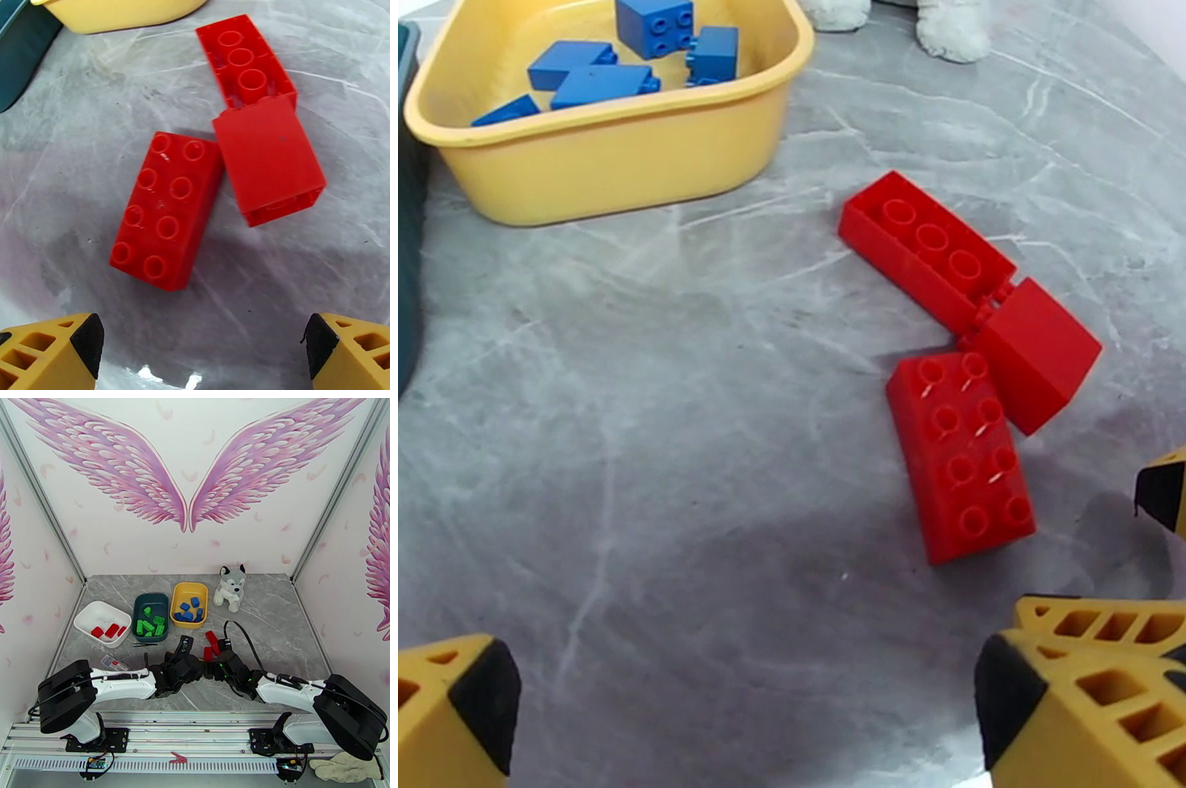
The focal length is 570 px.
The distance separating the yellow tray at column 605, row 151 from the fingertips is 17 cm.
